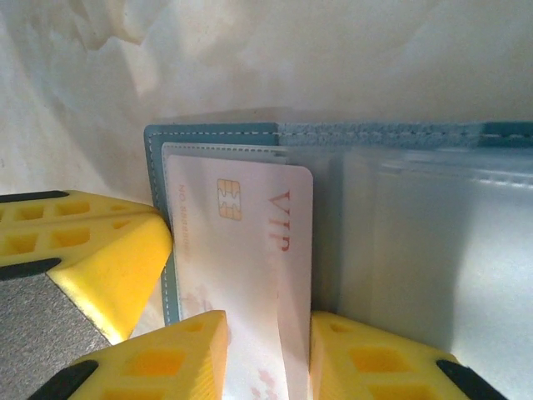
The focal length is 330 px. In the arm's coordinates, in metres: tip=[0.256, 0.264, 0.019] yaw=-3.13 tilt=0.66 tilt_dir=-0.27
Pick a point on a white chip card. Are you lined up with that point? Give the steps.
White chip card: at (242, 251)
Where the gripper would land if lowered vertically: (274, 322)
Error right in the picture ≈ -0.012 m
Error up in the picture ≈ 0.020 m
Picture right, in the arm's axes = (cos(yaw), sin(yaw)) = (cos(-3.13), sin(-3.13)) = (-1.000, -0.012)
Picture up, in the arm's axes = (-sin(yaw), cos(yaw)) = (0.012, -1.000)
Move = error right * picture right + error up * picture up = -0.012 * (-1.000, -0.012) + 0.020 * (0.012, -1.000) = (0.012, -0.020) m
Target = tip + move = (0.256, 0.264) + (0.012, -0.020) = (0.268, 0.244) m
Length of the move = sqrt(0.012^2 + (-0.020)^2) = 0.023 m
Lined up (within 0.02 m)? 0.023 >= 0.02, so no
